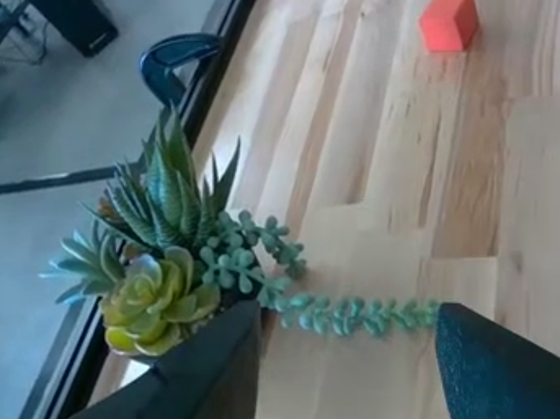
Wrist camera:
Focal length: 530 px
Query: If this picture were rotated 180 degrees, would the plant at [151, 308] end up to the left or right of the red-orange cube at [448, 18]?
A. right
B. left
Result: A.
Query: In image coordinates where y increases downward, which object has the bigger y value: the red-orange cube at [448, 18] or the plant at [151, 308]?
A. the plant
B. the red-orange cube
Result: A.
